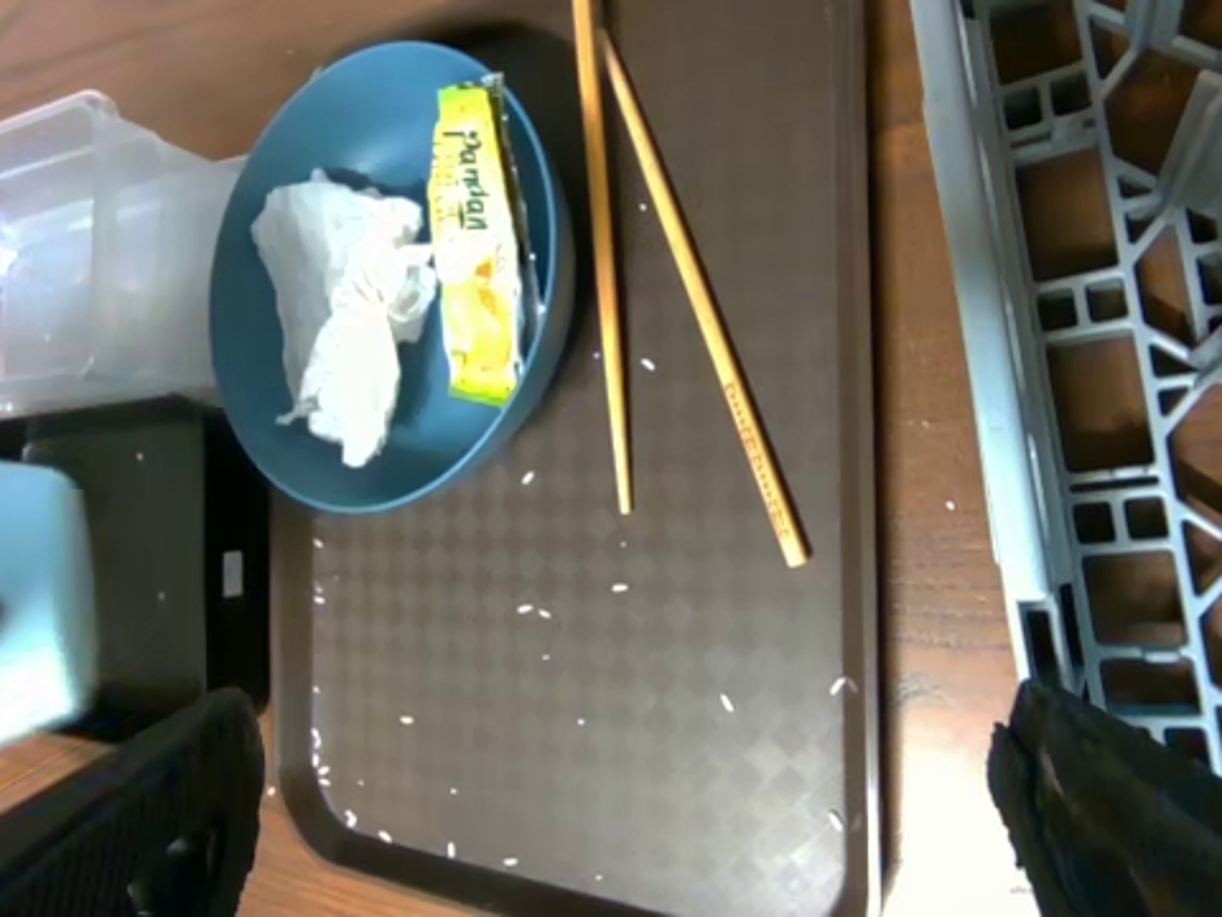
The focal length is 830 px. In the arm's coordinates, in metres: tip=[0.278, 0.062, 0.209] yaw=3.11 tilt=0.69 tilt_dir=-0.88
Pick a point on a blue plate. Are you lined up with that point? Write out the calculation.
Blue plate: pixel (355, 126)
Spot straight below the gripper: (918, 595)
Offset right in the image ≈ -0.245 m
Offset up in the image ≈ 0.207 m
Image right, in the arm's axes = (cos(yaw), sin(yaw)) = (cos(3.11), sin(3.11)) = (-1.000, 0.032)
Image up, in the arm's axes = (-sin(yaw), cos(yaw)) = (-0.032, -1.000)
Move = offset right * image right + offset up * image up = -0.245 * (-1.000, 0.032) + 0.207 * (-0.032, -1.000) = (0.238, -0.215) m
Target = tip + move = (0.278, 0.062) + (0.238, -0.215) = (0.516, -0.153) m
Distance to move = sqrt(0.238^2 + (-0.215)^2) = 0.321 m
Lined up (within 0.02 m)? 0.321 >= 0.02, so no
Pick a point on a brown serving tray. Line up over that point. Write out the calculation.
Brown serving tray: pixel (619, 747)
Spot straight below the gripper: (918, 595)
Offset right in the image ≈ -0.117 m
Offset up in the image ≈ -0.069 m
Image right, in the arm's axes = (cos(yaw), sin(yaw)) = (cos(3.11), sin(3.11)) = (-1.000, 0.032)
Image up, in the arm's axes = (-sin(yaw), cos(yaw)) = (-0.032, -1.000)
Move = offset right * image right + offset up * image up = -0.117 * (-1.000, 0.032) + (-0.069) * (-0.032, -1.000) = (0.119, 0.065) m
Target = tip + move = (0.278, 0.062) + (0.119, 0.065) = (0.397, 0.127) m
Distance to move = sqrt(0.119^2 + 0.065^2) = 0.136 m
Already lined up (within 0.02 m)? 0.136 >= 0.02, so no
